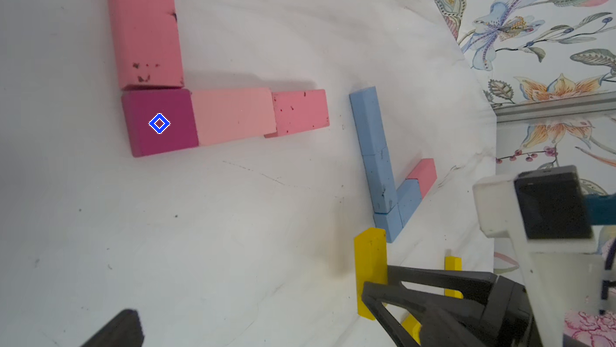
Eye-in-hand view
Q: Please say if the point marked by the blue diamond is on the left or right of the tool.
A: I'd say left.
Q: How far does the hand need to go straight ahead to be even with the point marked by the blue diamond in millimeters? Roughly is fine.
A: 76 mm along the approach axis.
